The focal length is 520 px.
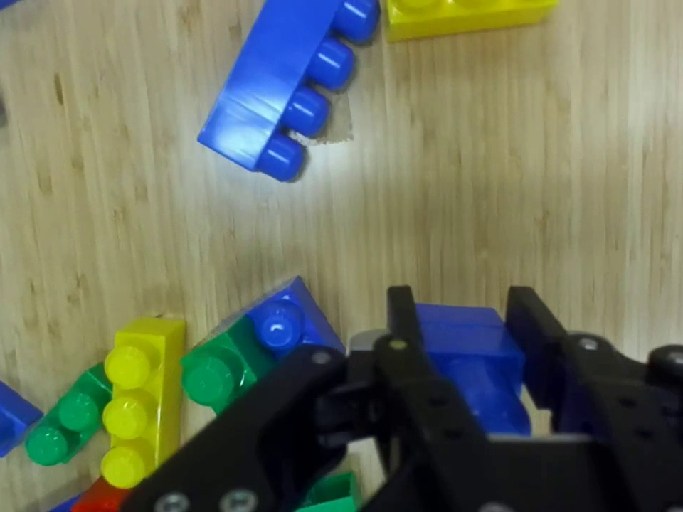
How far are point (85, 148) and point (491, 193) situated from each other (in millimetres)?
263

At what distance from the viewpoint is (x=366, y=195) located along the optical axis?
34.0 cm

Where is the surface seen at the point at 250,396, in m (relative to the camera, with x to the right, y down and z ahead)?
(-0.018, 0.028, 0.106)

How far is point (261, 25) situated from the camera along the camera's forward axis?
0.297 m

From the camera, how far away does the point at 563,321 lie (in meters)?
0.346

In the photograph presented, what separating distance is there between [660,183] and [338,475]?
0.975ft

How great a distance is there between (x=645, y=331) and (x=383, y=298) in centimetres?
18.1

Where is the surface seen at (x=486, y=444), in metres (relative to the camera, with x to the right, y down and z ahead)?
(0.024, 0.031, 0.084)

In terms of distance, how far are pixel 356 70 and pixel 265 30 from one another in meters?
0.062

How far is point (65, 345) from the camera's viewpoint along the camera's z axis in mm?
362

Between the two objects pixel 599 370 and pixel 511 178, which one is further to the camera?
pixel 511 178

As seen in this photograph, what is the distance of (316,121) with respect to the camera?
1.020 feet

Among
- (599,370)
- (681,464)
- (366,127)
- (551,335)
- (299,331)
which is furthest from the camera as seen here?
(366,127)

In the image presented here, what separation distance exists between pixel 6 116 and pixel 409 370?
341mm

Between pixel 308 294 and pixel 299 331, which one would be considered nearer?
pixel 299 331

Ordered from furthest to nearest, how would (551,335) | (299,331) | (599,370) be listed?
(299,331)
(551,335)
(599,370)

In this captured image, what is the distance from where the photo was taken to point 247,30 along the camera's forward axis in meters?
0.329

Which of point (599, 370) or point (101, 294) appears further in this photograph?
point (101, 294)

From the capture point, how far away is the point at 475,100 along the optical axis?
328 mm

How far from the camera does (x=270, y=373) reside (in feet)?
0.375

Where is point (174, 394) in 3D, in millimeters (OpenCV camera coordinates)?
(-109, 91, 350)

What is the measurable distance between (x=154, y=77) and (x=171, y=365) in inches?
7.14

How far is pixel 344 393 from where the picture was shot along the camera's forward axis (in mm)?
116
